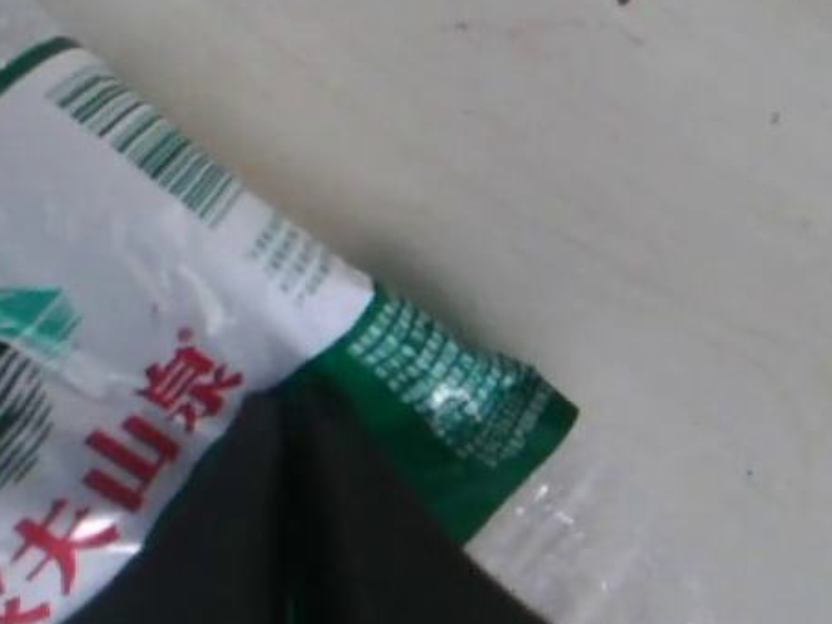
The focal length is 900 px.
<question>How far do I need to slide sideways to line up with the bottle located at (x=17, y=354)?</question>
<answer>3.3 centimetres left or so.</answer>
